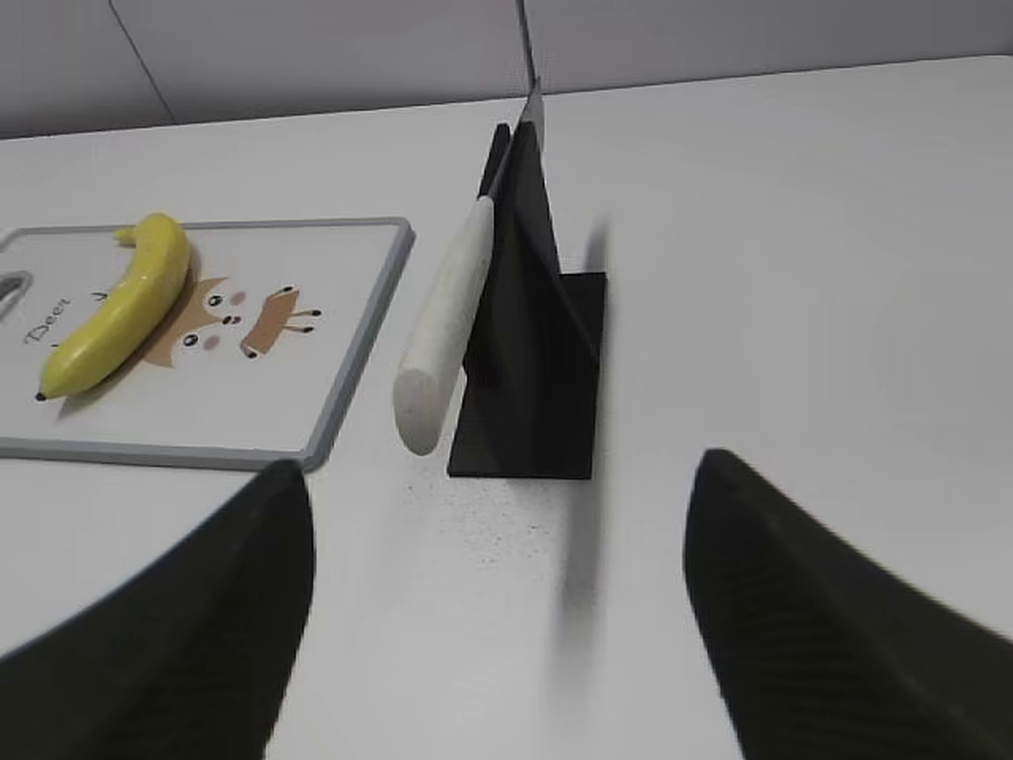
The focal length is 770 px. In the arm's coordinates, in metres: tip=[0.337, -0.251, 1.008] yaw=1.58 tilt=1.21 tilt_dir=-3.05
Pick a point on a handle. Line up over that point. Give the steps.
Handle: pixel (431, 364)
Going straight down, the gripper lands: below the picture
Error right in the picture ≈ -0.042 m
Error up in the picture ≈ 0.118 m
Picture right, in the arm's axes = (cos(yaw), sin(yaw)) = (cos(1.58), sin(1.58)) = (-0.009, 1.000)
Picture up, in the arm's axes = (-sin(yaw), cos(yaw)) = (-1.000, -0.009)
Move = error right * picture right + error up * picture up = -0.042 * (-0.009, 1.000) + 0.118 * (-1.000, -0.009) = (-0.118, -0.043) m
Goal = tip + move = (0.337, -0.251) + (-0.118, -0.043) = (0.219, -0.294) m
Length of the move = sqrt((-0.118)^2 + (-0.043)^2) = 0.126 m
Lined up before moving (within 0.02 m)? 0.126 >= 0.02, so no
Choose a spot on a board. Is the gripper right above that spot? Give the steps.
Board: pixel (241, 383)
Going straight down, the gripper lands: below the picture
Error right in the picture ≈ -0.215 m
Error up in the picture ≈ 0.267 m
Picture right, in the arm's axes = (cos(yaw), sin(yaw)) = (cos(1.58), sin(1.58)) = (-0.009, 1.000)
Picture up, in the arm's axes = (-sin(yaw), cos(yaw)) = (-1.000, -0.009)
Move = error right * picture right + error up * picture up = -0.215 * (-0.009, 1.000) + 0.267 * (-1.000, -0.009) = (-0.265, -0.217) m
Goal = tip + move = (0.337, -0.251) + (-0.265, -0.217) = (0.072, -0.468) m
Length of the move = sqrt((-0.265)^2 + (-0.217)^2) = 0.343 m
Lined up (within 0.02 m)? 0.343 >= 0.02, so no
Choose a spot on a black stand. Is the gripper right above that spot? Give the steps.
Black stand: pixel (529, 410)
Going straight down, the gripper lands: below the picture
Error right in the picture ≈ -0.026 m
Error up in the picture ≈ 0.190 m
Picture right, in the arm's axes = (cos(yaw), sin(yaw)) = (cos(1.58), sin(1.58)) = (-0.009, 1.000)
Picture up, in the arm's axes = (-sin(yaw), cos(yaw)) = (-1.000, -0.009)
Move = error right * picture right + error up * picture up = -0.026 * (-0.009, 1.000) + 0.190 * (-1.000, -0.009) = (-0.190, -0.028) m
Goal = tip + move = (0.337, -0.251) + (-0.190, -0.028) = (0.147, -0.279) m
Length of the move = sqrt((-0.190)^2 + (-0.028)^2) = 0.192 m
Lined up (within 0.02 m)? 0.192 >= 0.02, so no
